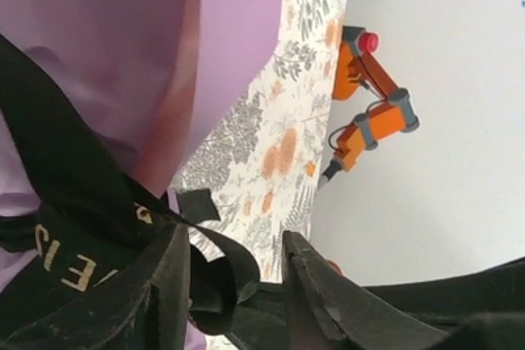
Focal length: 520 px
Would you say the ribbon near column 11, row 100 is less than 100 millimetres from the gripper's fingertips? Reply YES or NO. YES.
